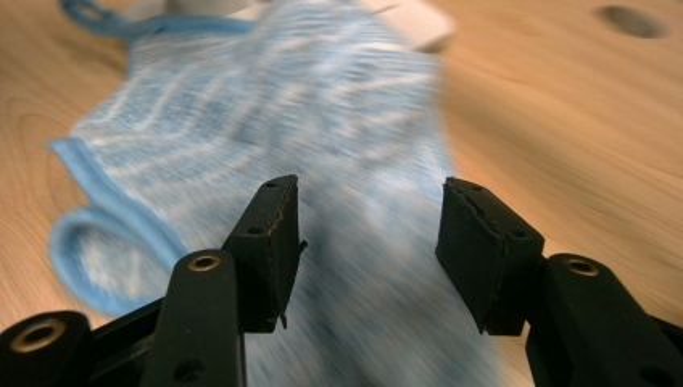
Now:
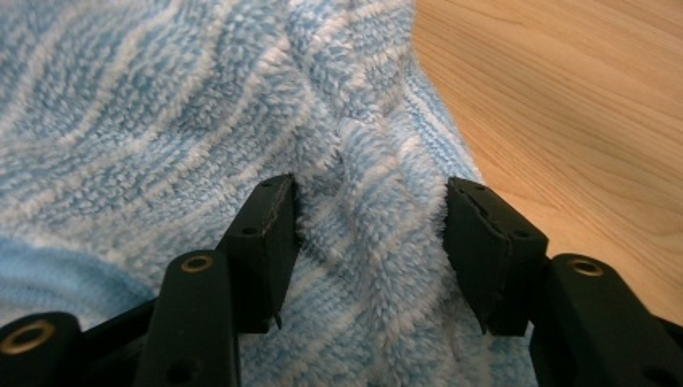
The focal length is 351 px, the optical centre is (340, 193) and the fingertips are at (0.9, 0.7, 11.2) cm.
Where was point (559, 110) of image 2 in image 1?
[558, 158]
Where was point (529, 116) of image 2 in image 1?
[532, 163]
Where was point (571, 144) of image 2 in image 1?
[568, 187]
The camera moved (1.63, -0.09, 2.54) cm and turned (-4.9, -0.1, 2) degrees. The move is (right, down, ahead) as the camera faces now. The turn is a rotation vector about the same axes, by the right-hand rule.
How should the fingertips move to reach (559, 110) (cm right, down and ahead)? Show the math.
Same point in image 1: (558, 158)
Lens distortion: small
Corrected for the turn = (558, 158) rotated by (4.9, 0.1, -2) degrees = (560, 120)
Disparity in y = 120 − 110 = 10 px
Pixels from centre = 120 − 193 = -73 px
Depth = (focal length × move down − pixels from centre × move ahead) / disparity = (351 × (-0.09) − (-73) × 2.54) / 10 = (-31.59 − (-185.42)) / 10 = 153.83 / 10 = 15.4 cm
Right of the camera = (x − centre x) × depth / focal length = (559 − 340) × 15.4 / 351 = 9.6 cm
Down from the camera = (y − centre y) × depth / focal length = (110 − 193) × 15.4 / 351 = -3.6 cm
Offset = (right, down, depth) − fingertips = (9.6, -3.6, 15.4) − (0.9, 0.7, 11.2) = (8.7, -4.3, 4.2) cm
Would closing now pinch that exact spot? no
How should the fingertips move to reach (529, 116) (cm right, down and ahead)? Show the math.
Same point in image 1: (532, 163)
Lens distortion: small, but the parallax is too slight for a reliable depth
Depth by eye ≈ 15.1 cm
Right of the camera = (x − centre x) × depth / focal length = (529 − 340) × 15.1 / 351 = 8.1 cm
Down from the camera = (y − centre y) × depth / focal length = (116 − 193) × 15.1 / 351 = -3.3 cm
Offset = (right, down, depth) − fingertips = (8.1, -3.3, 15.1) − (0.9, 0.7, 11.2) = (7.2, -4.0, 3.9) cm
Would closing now pinch that exact spot? no
